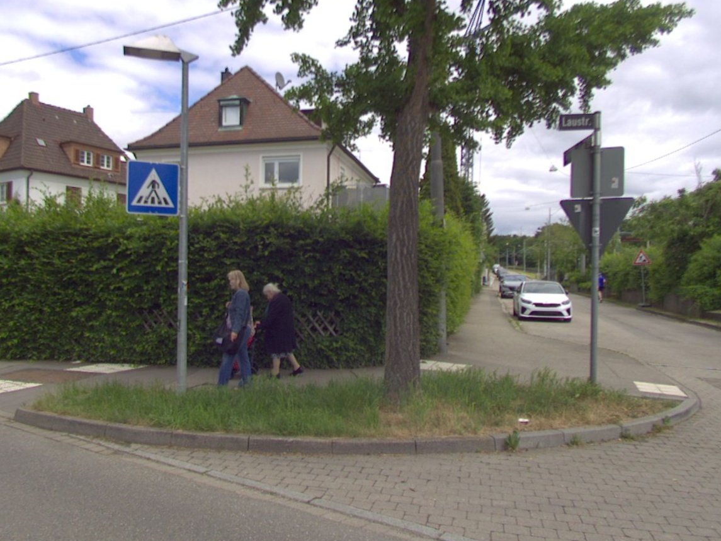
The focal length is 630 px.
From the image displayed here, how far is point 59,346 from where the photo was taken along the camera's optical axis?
421 inches

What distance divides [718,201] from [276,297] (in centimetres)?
2489

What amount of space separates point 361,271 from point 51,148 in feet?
111

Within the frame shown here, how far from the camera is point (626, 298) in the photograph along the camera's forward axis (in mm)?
39798

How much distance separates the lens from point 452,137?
903 centimetres

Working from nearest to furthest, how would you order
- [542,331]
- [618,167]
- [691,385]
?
[618,167] < [691,385] < [542,331]

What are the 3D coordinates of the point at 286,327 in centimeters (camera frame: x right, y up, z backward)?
(-111, -81, -923)

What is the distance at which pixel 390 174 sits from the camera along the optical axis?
7016 mm

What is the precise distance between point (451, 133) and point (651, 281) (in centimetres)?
2843

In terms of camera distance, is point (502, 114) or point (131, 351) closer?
point (502, 114)

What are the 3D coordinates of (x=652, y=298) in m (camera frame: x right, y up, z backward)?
(14.62, -1.35, -33.90)

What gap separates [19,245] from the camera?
10805 mm

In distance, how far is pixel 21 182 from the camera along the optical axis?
112 feet

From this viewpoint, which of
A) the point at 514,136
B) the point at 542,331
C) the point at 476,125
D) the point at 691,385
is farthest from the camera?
the point at 542,331

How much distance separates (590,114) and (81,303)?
854 cm

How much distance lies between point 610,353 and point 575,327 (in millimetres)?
7176

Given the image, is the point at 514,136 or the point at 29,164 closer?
the point at 514,136

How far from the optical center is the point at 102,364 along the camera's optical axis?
1036cm

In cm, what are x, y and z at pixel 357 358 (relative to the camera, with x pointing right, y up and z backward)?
(-6, -142, -1045)

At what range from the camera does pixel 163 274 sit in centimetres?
1016

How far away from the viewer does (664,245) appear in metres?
36.0

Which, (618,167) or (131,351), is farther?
(131,351)

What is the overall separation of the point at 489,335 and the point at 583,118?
8430 millimetres
